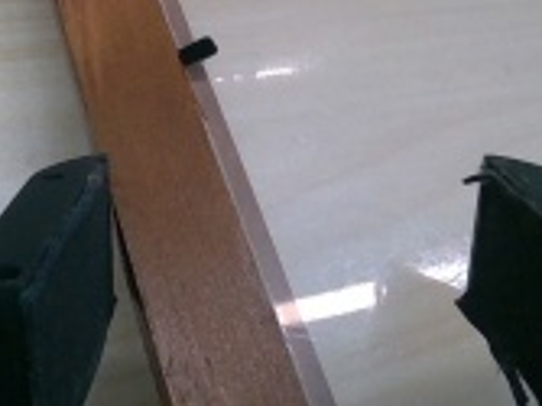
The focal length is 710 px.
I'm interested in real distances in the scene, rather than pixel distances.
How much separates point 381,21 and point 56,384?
5.58 inches

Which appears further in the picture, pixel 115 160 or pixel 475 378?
pixel 475 378

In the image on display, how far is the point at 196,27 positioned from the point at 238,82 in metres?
0.018

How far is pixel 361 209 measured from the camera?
15.9 centimetres

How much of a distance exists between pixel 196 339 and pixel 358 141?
88 millimetres

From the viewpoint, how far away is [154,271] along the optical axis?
9.4cm

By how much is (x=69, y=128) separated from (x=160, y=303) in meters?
0.068

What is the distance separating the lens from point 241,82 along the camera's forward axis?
16.5 cm

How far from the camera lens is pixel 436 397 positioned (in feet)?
0.474

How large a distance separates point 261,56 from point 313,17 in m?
0.021

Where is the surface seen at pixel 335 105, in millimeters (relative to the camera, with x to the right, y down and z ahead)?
(15, -24, 170)

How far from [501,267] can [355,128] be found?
8.3 centimetres

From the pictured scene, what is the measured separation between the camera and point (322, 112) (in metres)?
0.168

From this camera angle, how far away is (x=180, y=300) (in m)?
0.093

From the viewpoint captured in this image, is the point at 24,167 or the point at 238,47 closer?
the point at 24,167

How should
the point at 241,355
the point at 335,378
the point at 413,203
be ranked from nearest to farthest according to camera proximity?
the point at 241,355 → the point at 335,378 → the point at 413,203

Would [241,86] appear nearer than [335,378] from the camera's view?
No

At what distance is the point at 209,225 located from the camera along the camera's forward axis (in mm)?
99

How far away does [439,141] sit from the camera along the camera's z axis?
174 mm

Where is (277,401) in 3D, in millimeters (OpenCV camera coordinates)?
(1, 25, 90)

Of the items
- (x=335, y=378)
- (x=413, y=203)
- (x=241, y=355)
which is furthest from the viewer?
(x=413, y=203)

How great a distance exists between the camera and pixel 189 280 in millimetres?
95

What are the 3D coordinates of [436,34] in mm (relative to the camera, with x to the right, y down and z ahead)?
(44, -46, 191)
